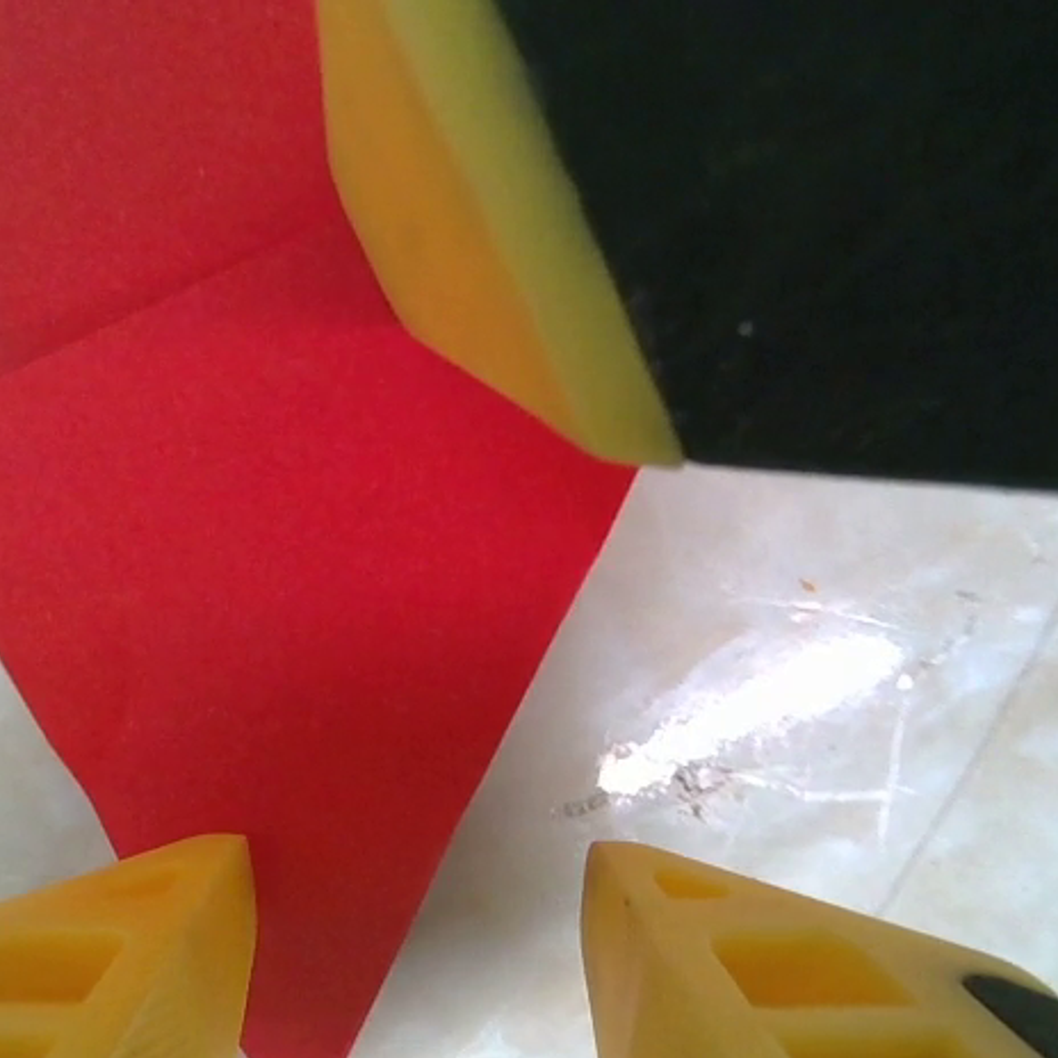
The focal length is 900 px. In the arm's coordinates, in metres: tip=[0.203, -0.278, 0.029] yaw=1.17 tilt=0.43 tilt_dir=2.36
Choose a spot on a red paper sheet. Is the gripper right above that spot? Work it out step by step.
Red paper sheet: at (270, 564)
Spot straight below the gripper: (397, 821)
Gap right in the image ≈ -0.015 m
Gap up in the image ≈ 0.032 m
Image right, in the arm's axes = (cos(yaw), sin(yaw)) = (cos(1.17), sin(1.17)) = (0.390, 0.921)
Image up, in the arm's axes = (-sin(yaw), cos(yaw)) = (-0.921, 0.390)
Move = gap right × image right + gap up × image up = -0.015 × (0.390, 0.921) + 0.032 × (-0.921, 0.390) = (-0.035, -0.001) m
New position = tip + move = (0.203, -0.278) + (-0.035, -0.001) = (0.168, -0.279) m
Length of the move = √((-0.035)² + (-0.001)²) = 0.035 m
Lined up (within 0.02 m)? 0.035 ≥ 0.02, so no
